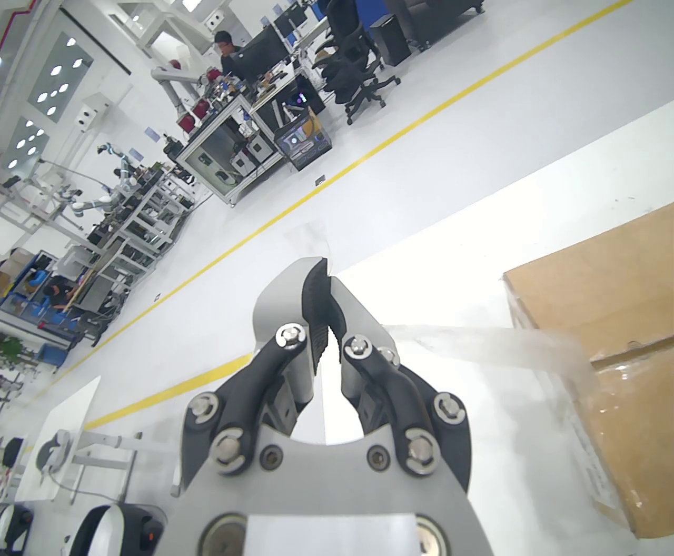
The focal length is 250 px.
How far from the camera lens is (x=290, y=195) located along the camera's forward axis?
257.8cm

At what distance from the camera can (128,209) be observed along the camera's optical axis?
402.7 cm

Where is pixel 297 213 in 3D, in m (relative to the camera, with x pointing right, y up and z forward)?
(-0.272, 0.616, 2.297)

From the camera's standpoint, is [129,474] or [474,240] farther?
[129,474]

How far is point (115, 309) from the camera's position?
4.063 meters

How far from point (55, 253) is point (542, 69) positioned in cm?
704.6

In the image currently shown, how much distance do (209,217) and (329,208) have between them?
8.414 ft

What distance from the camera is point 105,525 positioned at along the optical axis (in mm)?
1103

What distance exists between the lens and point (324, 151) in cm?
268.6

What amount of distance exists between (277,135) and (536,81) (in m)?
2.197

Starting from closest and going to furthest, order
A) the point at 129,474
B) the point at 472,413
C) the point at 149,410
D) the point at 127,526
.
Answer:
1. the point at 472,413
2. the point at 127,526
3. the point at 129,474
4. the point at 149,410

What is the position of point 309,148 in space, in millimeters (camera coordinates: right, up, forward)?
(-190, 1418, 2658)

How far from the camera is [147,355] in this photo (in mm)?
2549

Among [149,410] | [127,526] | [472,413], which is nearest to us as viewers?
[472,413]

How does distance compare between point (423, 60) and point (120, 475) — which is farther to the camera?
point (423, 60)

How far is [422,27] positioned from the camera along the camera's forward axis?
2542 millimetres

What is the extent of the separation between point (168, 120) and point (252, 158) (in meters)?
4.110

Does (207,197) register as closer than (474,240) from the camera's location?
No

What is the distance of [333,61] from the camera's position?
2.326 metres

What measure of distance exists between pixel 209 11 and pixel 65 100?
11.462 ft

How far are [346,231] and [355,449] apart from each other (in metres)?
1.762

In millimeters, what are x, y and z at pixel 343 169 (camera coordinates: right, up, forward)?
(139, 1002, 2254)

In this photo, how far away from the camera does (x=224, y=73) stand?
2824 mm
